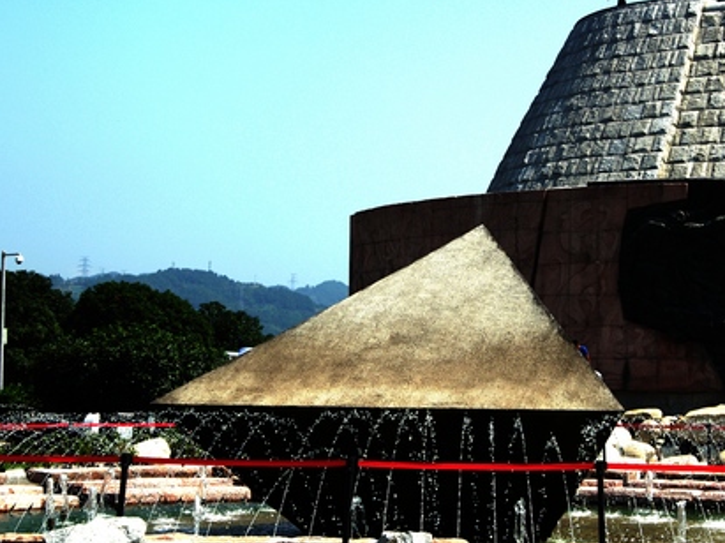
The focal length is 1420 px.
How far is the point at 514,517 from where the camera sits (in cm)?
1128

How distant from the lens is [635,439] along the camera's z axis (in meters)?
21.3

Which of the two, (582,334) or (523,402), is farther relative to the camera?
(582,334)

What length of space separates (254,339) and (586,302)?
53.7 meters

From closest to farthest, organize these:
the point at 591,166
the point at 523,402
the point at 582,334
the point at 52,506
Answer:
the point at 523,402
the point at 52,506
the point at 582,334
the point at 591,166

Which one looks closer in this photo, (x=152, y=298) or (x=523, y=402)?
(x=523, y=402)

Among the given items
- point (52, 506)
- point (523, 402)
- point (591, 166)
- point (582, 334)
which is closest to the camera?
point (523, 402)

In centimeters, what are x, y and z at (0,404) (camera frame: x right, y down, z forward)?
(-730, 268, 2914)

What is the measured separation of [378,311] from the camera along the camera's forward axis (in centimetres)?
1185

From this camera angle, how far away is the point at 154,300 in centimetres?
7475

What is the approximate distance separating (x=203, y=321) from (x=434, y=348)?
6379 centimetres

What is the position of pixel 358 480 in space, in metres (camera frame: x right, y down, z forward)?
(-0.03, 1.63, 11.20)

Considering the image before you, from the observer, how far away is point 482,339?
1135 centimetres

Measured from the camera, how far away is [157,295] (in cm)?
7580

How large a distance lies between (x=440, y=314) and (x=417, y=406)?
1212mm

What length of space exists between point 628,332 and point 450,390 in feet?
50.1

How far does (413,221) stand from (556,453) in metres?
18.6

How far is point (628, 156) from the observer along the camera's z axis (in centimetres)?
3192

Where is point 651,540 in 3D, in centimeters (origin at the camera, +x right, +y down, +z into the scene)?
(262, 244, 1293)

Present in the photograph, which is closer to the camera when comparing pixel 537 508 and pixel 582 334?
pixel 537 508

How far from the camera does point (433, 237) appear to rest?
28889 mm

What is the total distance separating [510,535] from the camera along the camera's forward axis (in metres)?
11.3

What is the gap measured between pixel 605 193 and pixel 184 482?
40.3 feet
